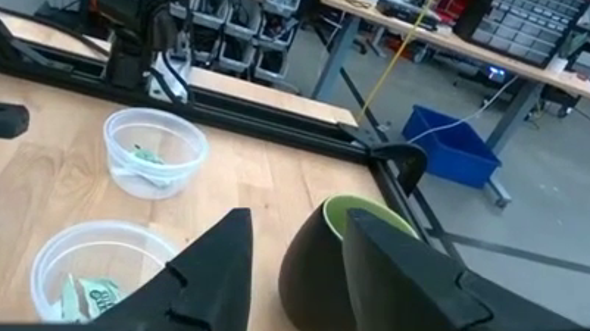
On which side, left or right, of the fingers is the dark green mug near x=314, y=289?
right
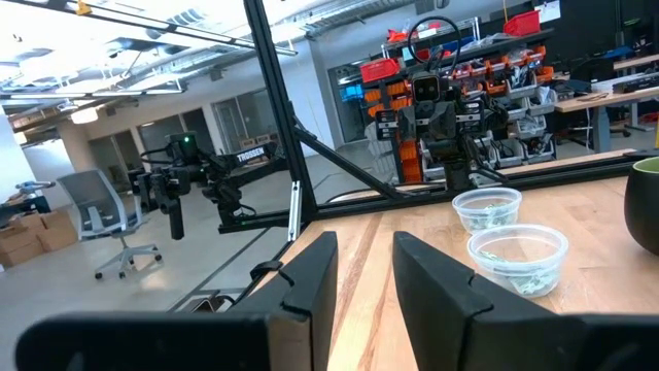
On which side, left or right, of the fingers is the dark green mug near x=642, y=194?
right
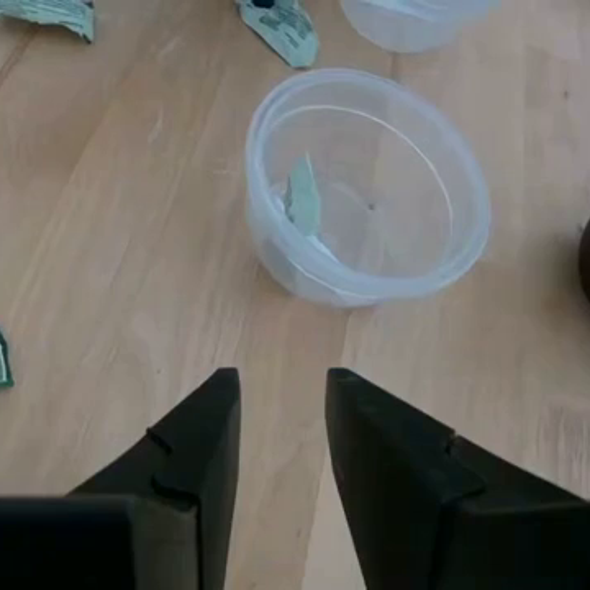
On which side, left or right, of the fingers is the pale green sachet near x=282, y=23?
right
